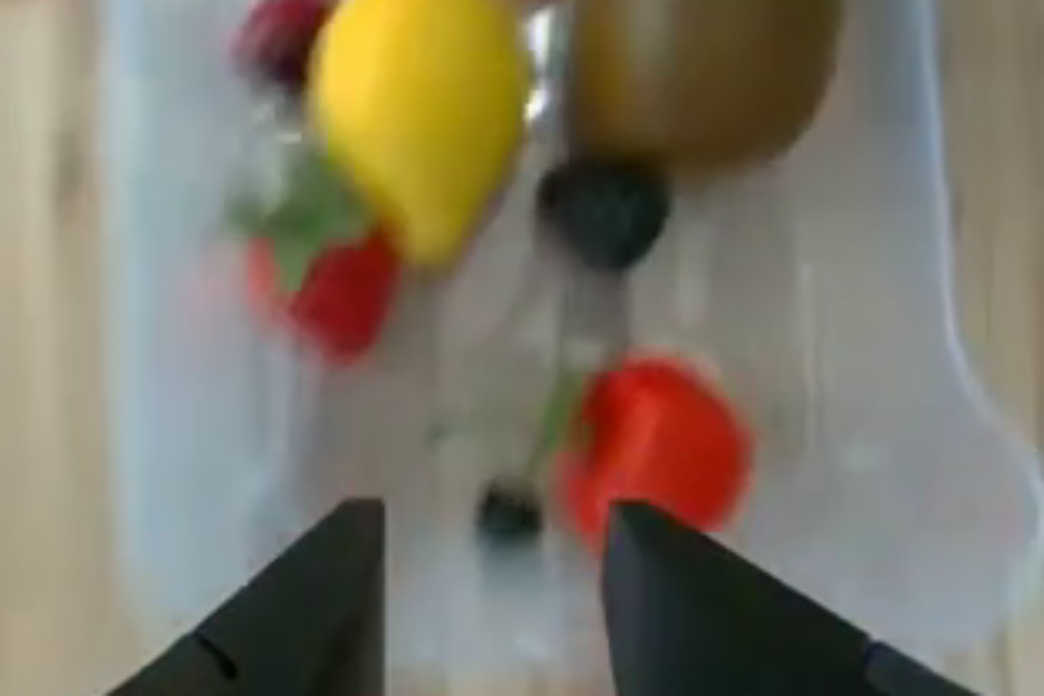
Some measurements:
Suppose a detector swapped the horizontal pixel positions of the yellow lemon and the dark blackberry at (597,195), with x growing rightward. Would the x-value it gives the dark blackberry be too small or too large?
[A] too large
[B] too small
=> B
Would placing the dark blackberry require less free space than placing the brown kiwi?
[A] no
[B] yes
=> B
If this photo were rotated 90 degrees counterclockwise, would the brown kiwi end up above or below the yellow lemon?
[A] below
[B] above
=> B
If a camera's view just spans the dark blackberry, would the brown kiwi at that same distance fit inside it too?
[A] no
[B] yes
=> A
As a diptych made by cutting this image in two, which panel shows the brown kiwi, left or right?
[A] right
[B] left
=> A
